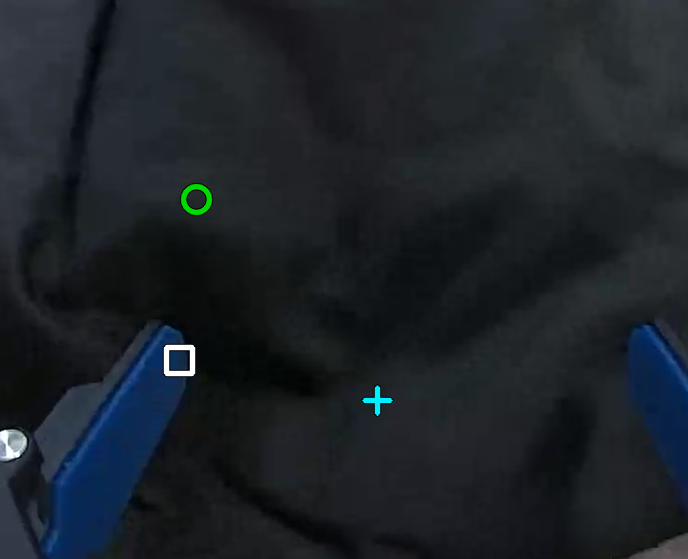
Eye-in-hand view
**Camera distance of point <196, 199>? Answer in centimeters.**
12 cm.

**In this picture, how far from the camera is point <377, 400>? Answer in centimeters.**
13 cm.

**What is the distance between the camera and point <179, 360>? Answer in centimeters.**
11 cm.

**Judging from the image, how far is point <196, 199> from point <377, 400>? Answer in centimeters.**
6 cm.

